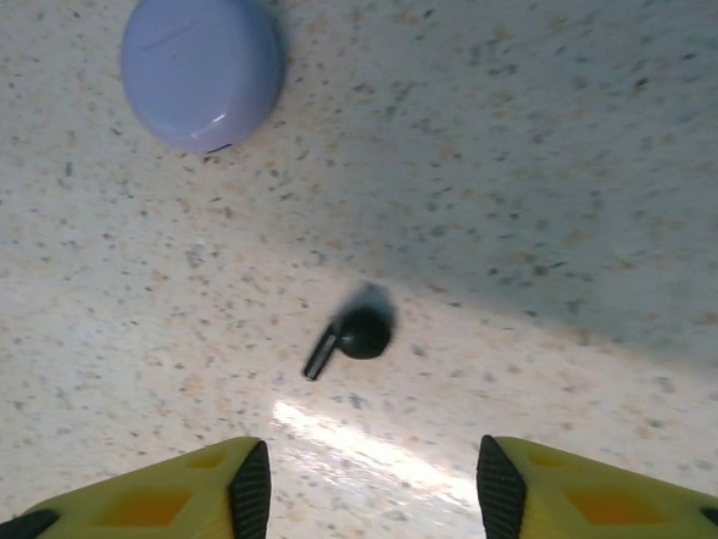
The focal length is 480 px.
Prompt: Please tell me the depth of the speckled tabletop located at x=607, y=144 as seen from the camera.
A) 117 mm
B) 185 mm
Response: A)

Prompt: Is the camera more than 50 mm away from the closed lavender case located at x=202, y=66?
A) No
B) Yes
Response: B)

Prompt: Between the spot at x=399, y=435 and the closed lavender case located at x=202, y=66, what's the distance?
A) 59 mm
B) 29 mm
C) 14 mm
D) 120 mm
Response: D)

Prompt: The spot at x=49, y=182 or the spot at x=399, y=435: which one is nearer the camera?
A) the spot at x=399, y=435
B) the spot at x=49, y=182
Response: A)

